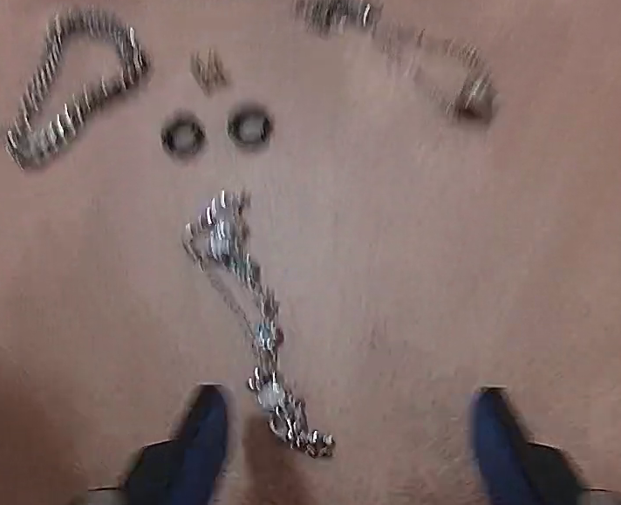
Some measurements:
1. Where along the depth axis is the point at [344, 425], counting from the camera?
Maybe 13.3 cm.
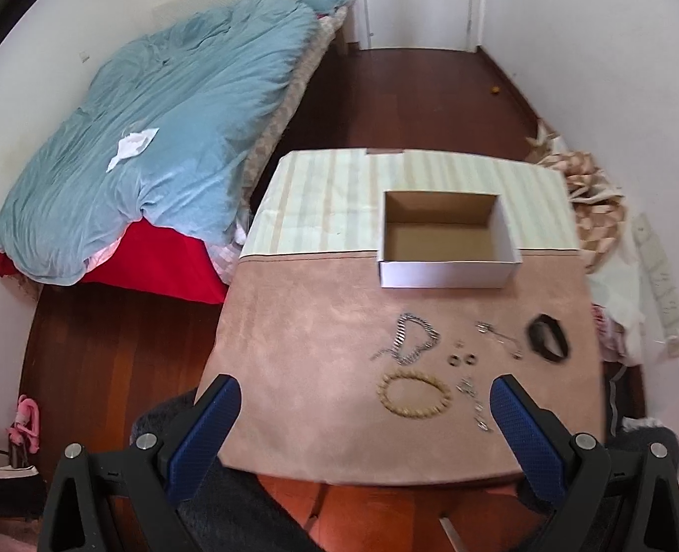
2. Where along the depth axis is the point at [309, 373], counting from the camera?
Maybe 37.7 cm.
